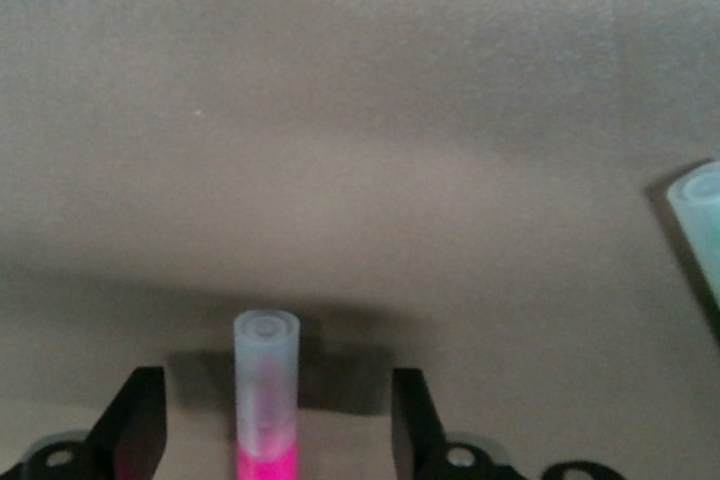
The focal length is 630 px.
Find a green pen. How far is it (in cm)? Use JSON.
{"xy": [712, 201], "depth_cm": 13.3}
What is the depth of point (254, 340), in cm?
15.0
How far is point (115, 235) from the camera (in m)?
0.147
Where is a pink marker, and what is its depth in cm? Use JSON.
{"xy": [264, 333], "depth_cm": 15.1}
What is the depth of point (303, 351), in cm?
15.8
